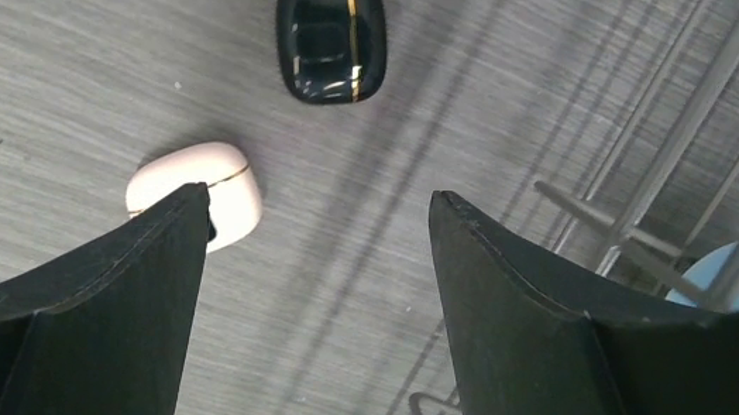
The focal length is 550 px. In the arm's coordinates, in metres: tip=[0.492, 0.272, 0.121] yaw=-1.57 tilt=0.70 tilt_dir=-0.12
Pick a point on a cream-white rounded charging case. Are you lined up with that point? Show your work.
Cream-white rounded charging case: pixel (216, 164)
Spot straight below the gripper: (298, 133)
Error right in the picture ≈ -0.033 m
Error up in the picture ≈ -0.008 m
Picture right, in the arm's axes = (cos(yaw), sin(yaw)) = (cos(-1.57), sin(-1.57)) = (0.001, -1.000)
Picture up, in the arm's axes = (-sin(yaw), cos(yaw)) = (1.000, 0.001)
Move = error right × picture right + error up × picture up = -0.033 × (0.001, -1.000) + (-0.008) × (1.000, 0.001) = (-0.008, 0.033) m
Goal = tip + move = (0.492, 0.272) + (-0.008, 0.033) = (0.484, 0.305) m
Distance to move = √((-0.008)² + 0.033²) = 0.034 m
Lined up (within 0.02 m)? 0.034 ≥ 0.02, so no
